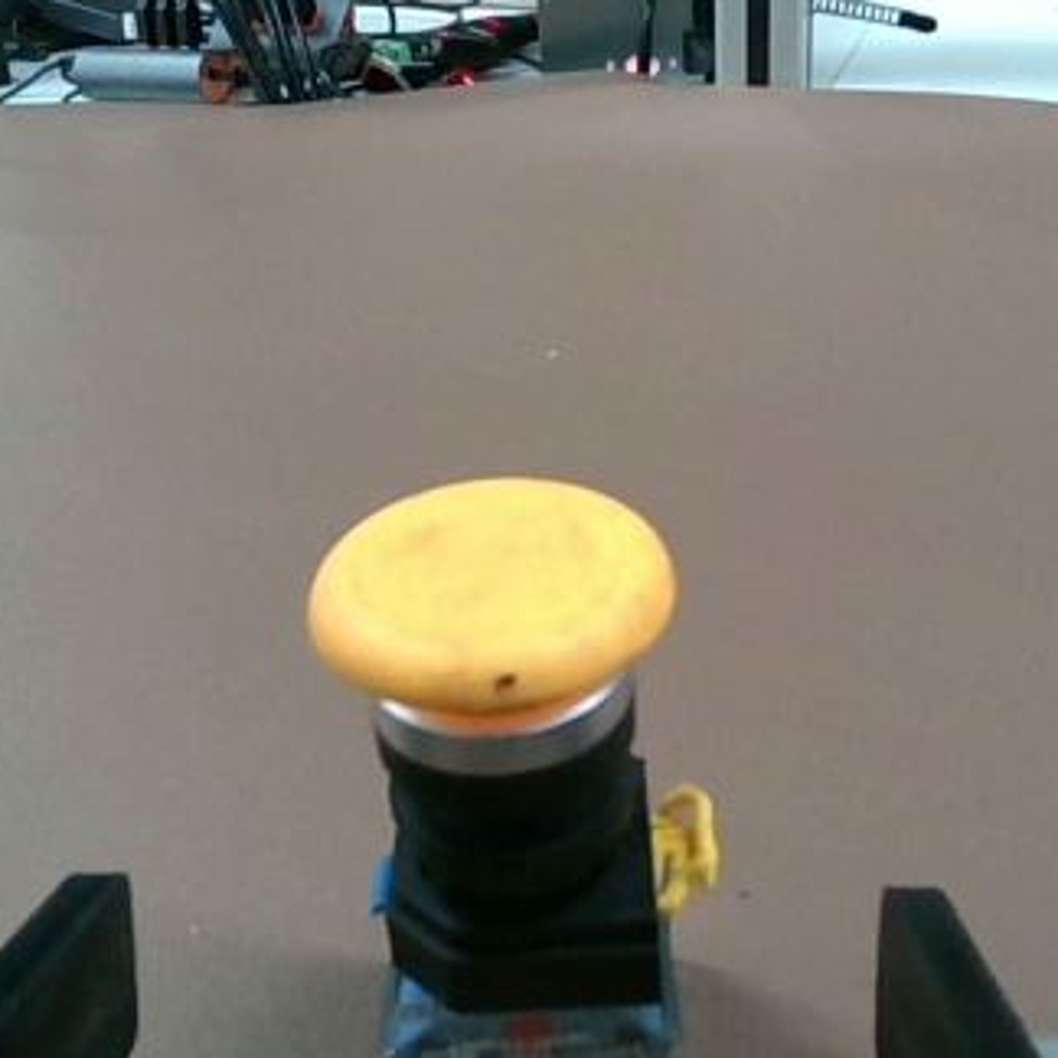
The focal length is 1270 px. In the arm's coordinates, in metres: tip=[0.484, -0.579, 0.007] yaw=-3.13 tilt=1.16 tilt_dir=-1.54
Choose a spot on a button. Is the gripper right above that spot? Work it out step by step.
Button: pixel (494, 602)
Where the gripper would land: (508, 956)
Offset right in the picture ≈ 0.005 m
Offset up in the picture ≈ -0.009 m, after correcting for the viewing angle (in raw pixels, the point is above the landing spot)
Picture right, in the arm's axes = (cos(yaw), sin(yaw)) = (cos(-3.13), sin(-3.13)) = (-1.000, -0.012)
Picture up, in the arm's axes = (-sin(yaw), cos(yaw)) = (0.012, -1.000)
Move = offset right * picture right + offset up * picture up = 0.005 * (-1.000, -0.012) + (-0.009) * (0.012, -1.000) = (-0.005, 0.009) m
Goal = tip + move = (0.484, -0.579) + (-0.005, 0.009) = (0.479, -0.570) m
Length of the move = sqrt((-0.005)^2 + 0.009^2) = 0.010 m
Lined up (within 0.02 m)? 0.010 < 0.02, so yes
